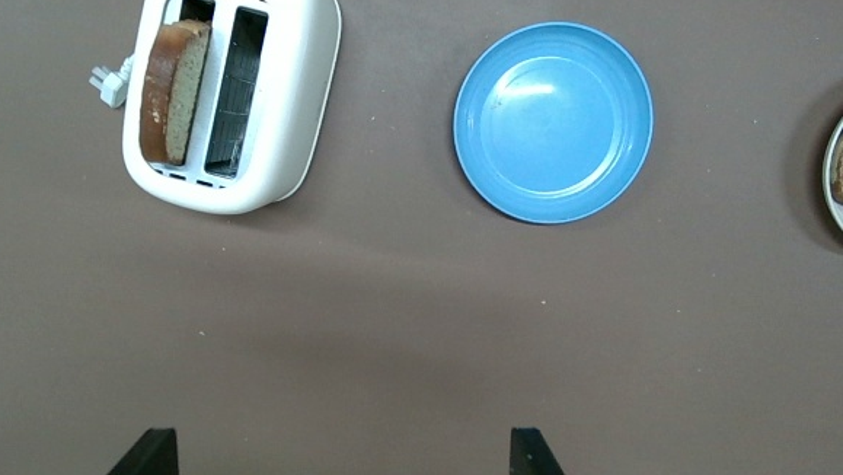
Q1. Is the slice at (181, 44) leftward or rightward of the gripper?
A1. I'm going with left.

Q2. What's the depth to the slice at (181, 44)?
A2. Approximately 0.40 metres.

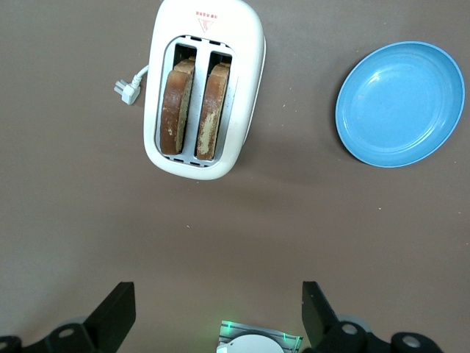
Q3. Is the slice at (216, 87) leftward or rightward of the gripper?
A3. I'm going with left.

Q4. What's the depth to the slice at (216, 87)?
A4. Approximately 0.29 metres.

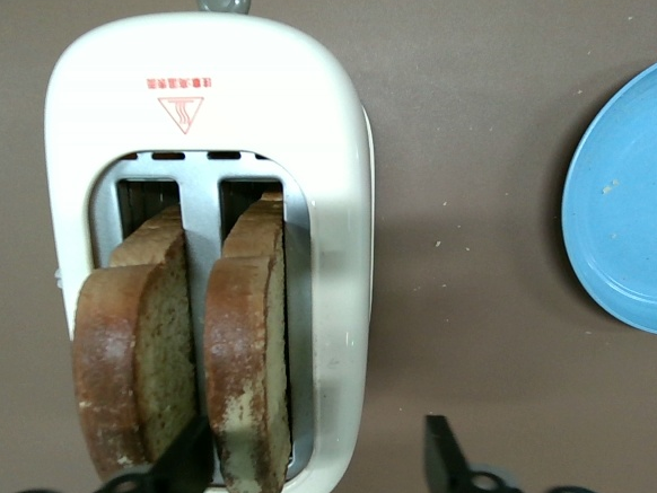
Q5. Is the slice at (133, 370) leftward or rightward of the gripper?
A5. I'm going with left.

Q6. What's the depth to the slice at (133, 370)?
A6. Approximately 0.14 metres.

